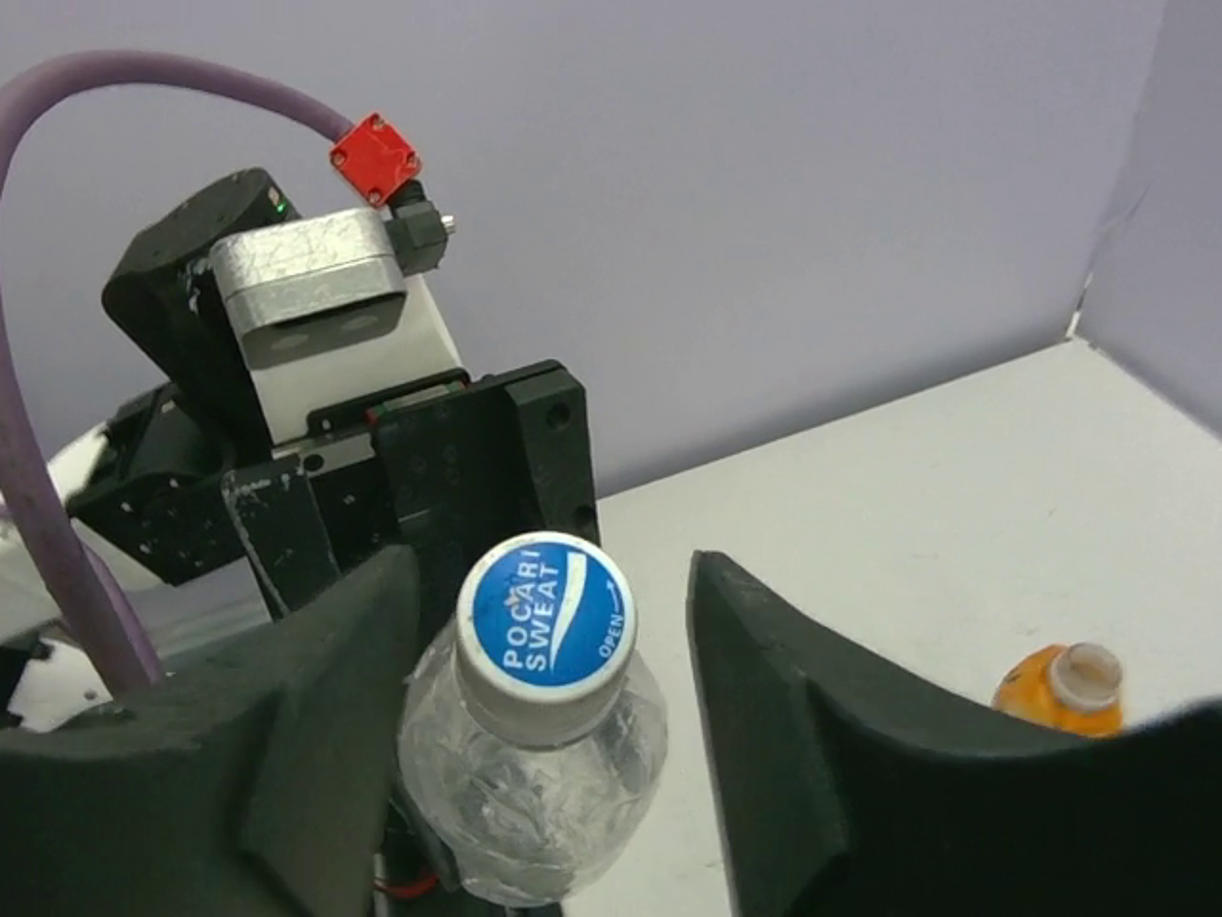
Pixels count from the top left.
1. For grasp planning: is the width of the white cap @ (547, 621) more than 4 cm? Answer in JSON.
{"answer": false}
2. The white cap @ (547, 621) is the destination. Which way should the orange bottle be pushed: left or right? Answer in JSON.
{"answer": "left"}
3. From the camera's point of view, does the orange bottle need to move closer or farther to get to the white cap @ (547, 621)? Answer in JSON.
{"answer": "closer"}
